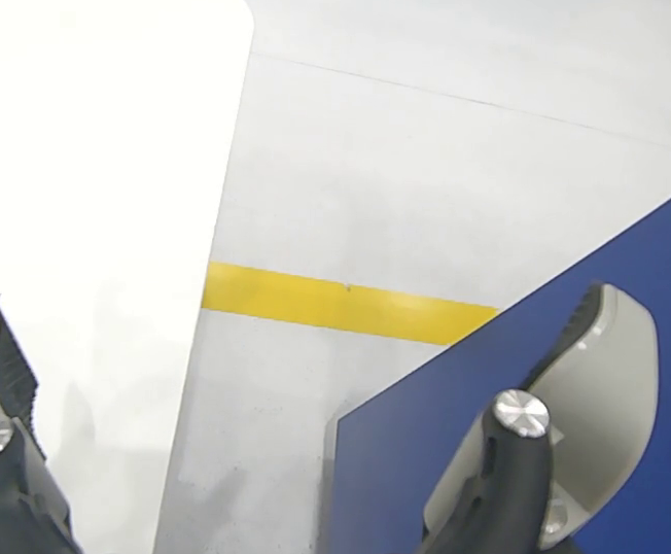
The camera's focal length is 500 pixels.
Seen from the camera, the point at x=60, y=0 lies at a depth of 29.3 cm.
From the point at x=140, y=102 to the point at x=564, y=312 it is 29.0 cm.
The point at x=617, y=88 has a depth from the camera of 158.4 cm.
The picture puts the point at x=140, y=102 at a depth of 27.4 cm.
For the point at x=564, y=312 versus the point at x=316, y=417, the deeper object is the point at x=316, y=417.
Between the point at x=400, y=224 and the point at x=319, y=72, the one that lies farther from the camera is the point at x=319, y=72.
